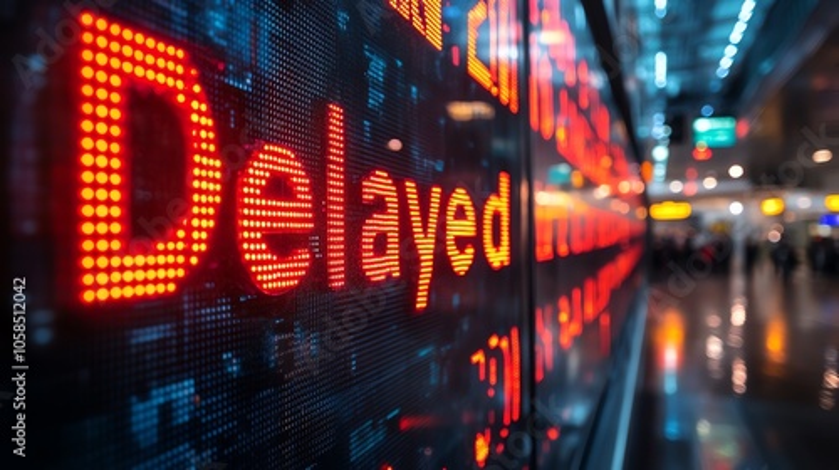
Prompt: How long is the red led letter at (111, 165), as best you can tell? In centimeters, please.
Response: 9.5

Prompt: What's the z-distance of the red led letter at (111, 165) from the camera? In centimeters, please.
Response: 27.4

